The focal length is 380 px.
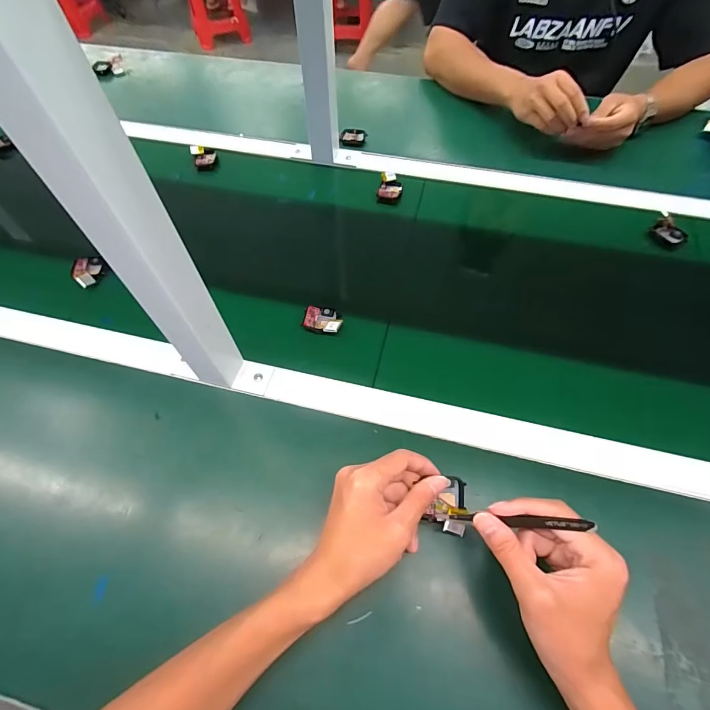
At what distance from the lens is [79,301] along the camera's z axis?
1.707 ft

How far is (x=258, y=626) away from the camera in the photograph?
0.282 meters

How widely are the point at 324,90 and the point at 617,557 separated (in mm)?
651

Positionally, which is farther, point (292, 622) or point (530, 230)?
point (530, 230)

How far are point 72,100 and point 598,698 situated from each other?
1.537 ft

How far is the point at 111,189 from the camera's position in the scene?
22.9 cm

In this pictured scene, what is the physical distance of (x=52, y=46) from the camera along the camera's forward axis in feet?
0.586

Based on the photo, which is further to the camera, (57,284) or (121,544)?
(57,284)

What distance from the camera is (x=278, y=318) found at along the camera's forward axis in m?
0.483

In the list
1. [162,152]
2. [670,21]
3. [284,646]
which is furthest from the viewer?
[670,21]

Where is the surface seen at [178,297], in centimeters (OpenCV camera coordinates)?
(-14.6, -4.8, 31.8)

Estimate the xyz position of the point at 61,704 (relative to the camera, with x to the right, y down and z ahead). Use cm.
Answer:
(-29.0, 34.5, 38.0)

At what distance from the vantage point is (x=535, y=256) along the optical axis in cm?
79.3

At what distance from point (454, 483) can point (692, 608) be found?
229 mm

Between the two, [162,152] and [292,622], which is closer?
[292,622]

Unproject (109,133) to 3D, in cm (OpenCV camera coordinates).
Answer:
(-13.9, -12.5, 21.8)

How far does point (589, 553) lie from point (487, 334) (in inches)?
26.82

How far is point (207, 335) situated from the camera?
0.374 m

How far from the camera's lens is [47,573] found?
0.395 metres

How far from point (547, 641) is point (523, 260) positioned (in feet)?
2.359

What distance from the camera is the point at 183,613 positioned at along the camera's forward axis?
0.500 metres

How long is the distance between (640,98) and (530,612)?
765 millimetres

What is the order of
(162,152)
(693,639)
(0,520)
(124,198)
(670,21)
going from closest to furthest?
(124,198)
(693,639)
(0,520)
(162,152)
(670,21)
